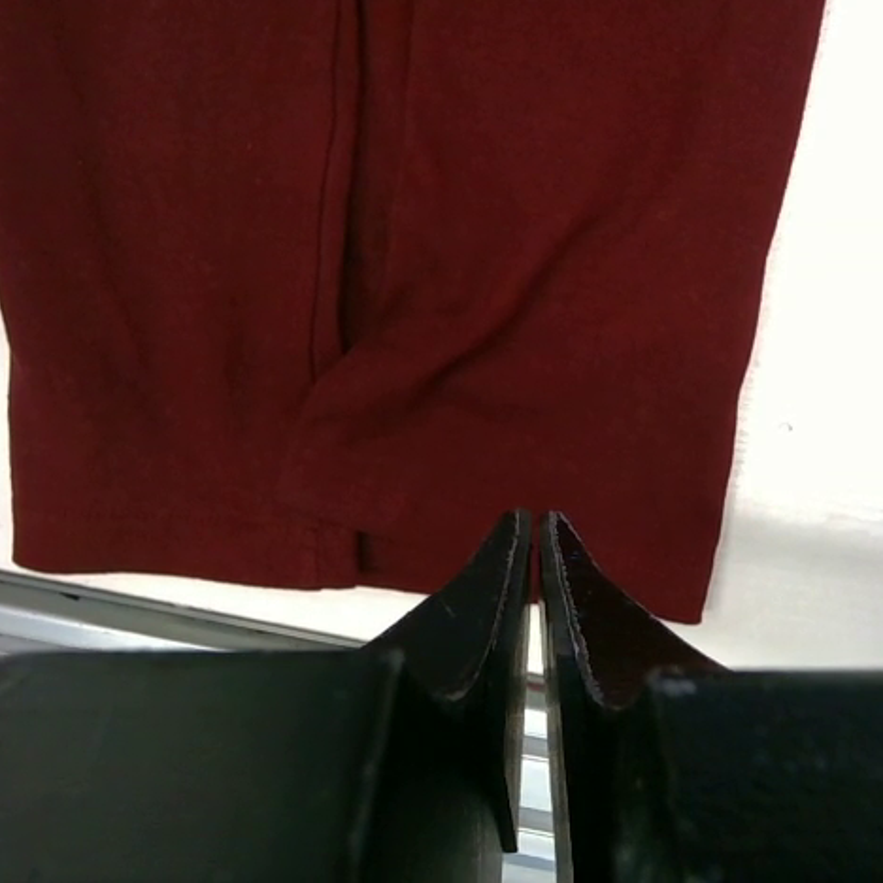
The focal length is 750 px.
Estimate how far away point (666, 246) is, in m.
0.206
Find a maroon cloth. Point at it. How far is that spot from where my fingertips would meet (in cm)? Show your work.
Where the fingertips would meet: pixel (532, 531), depth ≈ 14.9 cm
Maroon cloth: pixel (376, 265), depth ≈ 21.6 cm
Forward = object depth - fingertip depth = 21.6 - 14.9 = 6.7 cm
Right of the fingertips ≈ -4.6 cm
Down from the fingertips ≈ -6.9 cm
Distance = sqrt(forward^2 + right^2 + down^2) = sqrt(6.7^2 + (-4.6)^2 + (-6.9)^2) = 10.7 cm
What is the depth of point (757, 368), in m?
0.219
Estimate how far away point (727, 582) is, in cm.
23.6
